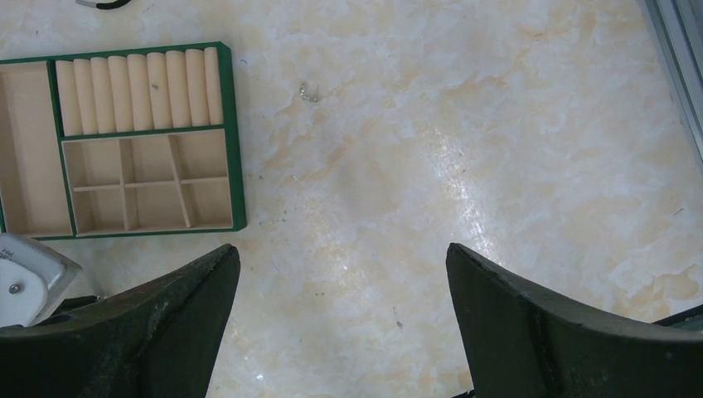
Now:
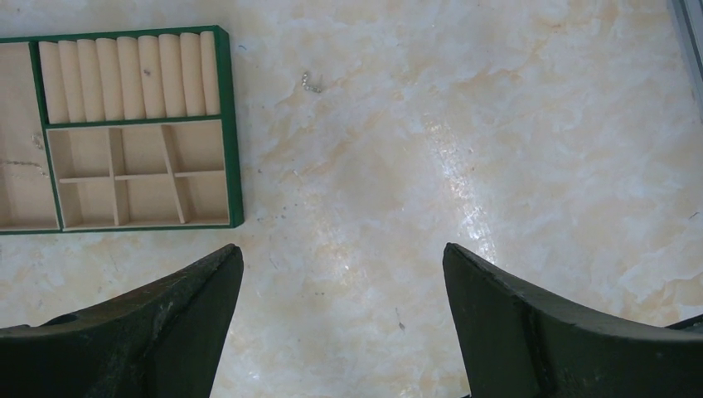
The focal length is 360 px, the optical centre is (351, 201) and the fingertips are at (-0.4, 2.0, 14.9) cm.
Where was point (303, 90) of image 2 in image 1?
[301, 100]
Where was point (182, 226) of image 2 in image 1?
[188, 230]
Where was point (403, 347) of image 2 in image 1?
[401, 345]
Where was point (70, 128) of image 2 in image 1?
[84, 140]
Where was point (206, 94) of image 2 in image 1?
[210, 106]
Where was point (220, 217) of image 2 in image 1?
[223, 221]
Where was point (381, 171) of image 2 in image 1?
[376, 175]
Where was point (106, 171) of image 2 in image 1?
[117, 179]
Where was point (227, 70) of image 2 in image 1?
[229, 83]
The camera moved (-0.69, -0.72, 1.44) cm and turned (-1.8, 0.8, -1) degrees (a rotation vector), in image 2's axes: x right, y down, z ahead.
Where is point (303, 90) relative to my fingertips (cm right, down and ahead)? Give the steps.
Same point in image 1: (301, 100)
Lens distortion: small
Without the rotation = (301, 100) rotated by (1.8, -0.8, 1) degrees = (297, 87)
Parallax in x = 297 - 303 = -6 px, too small to triangulate
Depth by eye: about 29.0 cm
Right of the camera = (x - centre x) * depth / focal length = (303 - 351) * 29.0 / 360 = -3.9 cm
Down from the camera = (y - centre y) * depth / focal length = (90 - 201) * 29.0 / 360 = -8.9 cm
Offset = (right, down, depth) - fingertips = (-3.9, -8.9, 29.0) - (-0.4, 2.0, 14.9) = (-3.5, -10.9, 14.1) cm
Between the fingers? no
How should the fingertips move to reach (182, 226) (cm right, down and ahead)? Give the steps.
Same point in image 1: (188, 230)
Lens distortion: small
Without the rotation = (188, 230) rotated by (1.8, -0.8, 1) degrees = (182, 216)
Parallax in y = 216 - 226 = -10 px
Pixels from centre = 216 - 201 = 15 px
Depth = (focal length * move down - pixels from centre * move ahead) / parallax = (360 * (-0.72) - 15 * 1.44) / (-10) = (-259.2 - 21.6) / (-10) = -280.8 / (-10) = 28.1 cm
Right of the camera = (x - centre x) * depth / focal length = (182 - 351) * 28.1 / 360 = -13.2 cm
Down from the camera = (y - centre y) * depth / focal length = (226 - 201) * 28.1 / 360 = 2.0 cm
Offset = (right, down, depth) - fingertips = (-13.2, 2.0, 28.1) - (-0.4, 2.0, 14.9) = (-12.8, 0.0, 13.2) cm
Between the fingers? no
